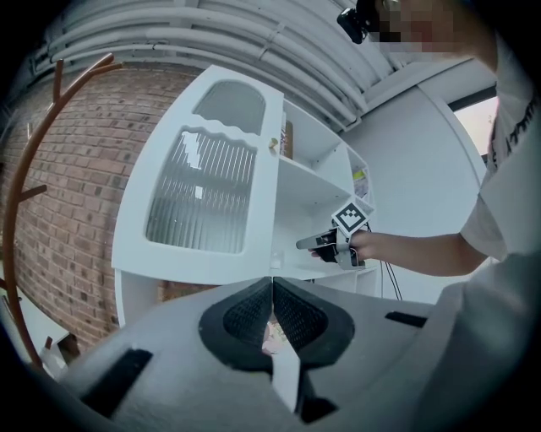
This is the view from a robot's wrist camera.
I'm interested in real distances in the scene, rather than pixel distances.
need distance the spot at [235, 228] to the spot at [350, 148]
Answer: Straight line: 29.7 inches.
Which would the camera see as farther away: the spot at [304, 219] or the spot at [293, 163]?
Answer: Probably the spot at [304, 219].
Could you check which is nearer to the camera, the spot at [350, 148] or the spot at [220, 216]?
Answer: The spot at [220, 216], I think.
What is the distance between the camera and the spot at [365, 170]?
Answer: Roughly 27.0 inches from the viewpoint.
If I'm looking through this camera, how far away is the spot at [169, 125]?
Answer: Somewhere near 7.6 inches.
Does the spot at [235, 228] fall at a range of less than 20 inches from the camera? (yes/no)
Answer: Yes.
